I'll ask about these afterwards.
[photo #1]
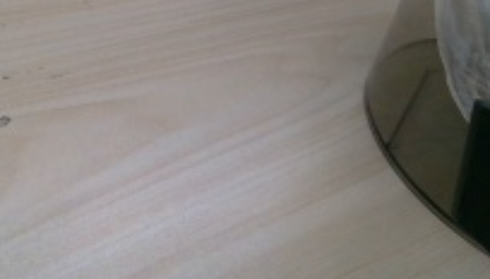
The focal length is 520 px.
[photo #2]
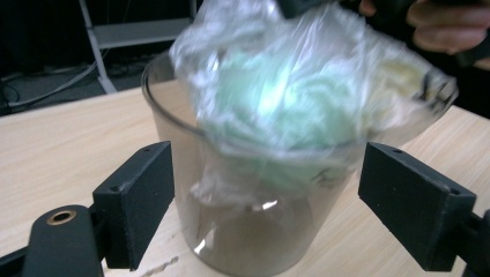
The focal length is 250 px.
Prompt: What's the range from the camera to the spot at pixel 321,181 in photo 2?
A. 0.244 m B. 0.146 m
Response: B. 0.146 m

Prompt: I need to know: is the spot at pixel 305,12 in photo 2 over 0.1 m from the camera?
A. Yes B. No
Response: A. Yes

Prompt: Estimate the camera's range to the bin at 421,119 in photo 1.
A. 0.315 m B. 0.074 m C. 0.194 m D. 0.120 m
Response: C. 0.194 m

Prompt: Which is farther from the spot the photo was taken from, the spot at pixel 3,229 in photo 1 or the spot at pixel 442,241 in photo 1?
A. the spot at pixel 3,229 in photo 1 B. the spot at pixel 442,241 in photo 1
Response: B. the spot at pixel 442,241 in photo 1

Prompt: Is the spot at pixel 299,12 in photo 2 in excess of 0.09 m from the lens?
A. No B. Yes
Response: B. Yes

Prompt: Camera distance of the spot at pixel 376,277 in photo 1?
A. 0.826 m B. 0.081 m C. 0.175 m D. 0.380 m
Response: C. 0.175 m

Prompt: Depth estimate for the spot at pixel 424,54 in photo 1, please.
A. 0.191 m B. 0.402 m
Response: A. 0.191 m

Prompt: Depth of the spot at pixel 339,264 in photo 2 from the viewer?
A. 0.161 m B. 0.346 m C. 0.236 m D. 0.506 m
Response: C. 0.236 m

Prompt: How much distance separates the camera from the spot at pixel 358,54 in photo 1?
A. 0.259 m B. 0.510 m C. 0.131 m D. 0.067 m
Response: A. 0.259 m

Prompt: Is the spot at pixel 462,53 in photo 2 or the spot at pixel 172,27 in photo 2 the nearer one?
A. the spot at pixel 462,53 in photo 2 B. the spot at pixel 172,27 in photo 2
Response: A. the spot at pixel 462,53 in photo 2

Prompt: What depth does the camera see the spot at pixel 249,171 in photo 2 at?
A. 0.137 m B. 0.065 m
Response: A. 0.137 m

